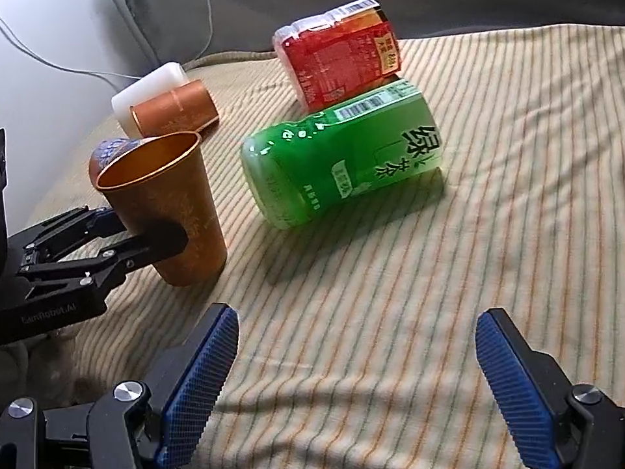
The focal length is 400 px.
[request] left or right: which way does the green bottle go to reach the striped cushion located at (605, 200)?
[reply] Right.
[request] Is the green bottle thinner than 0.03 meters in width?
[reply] No.
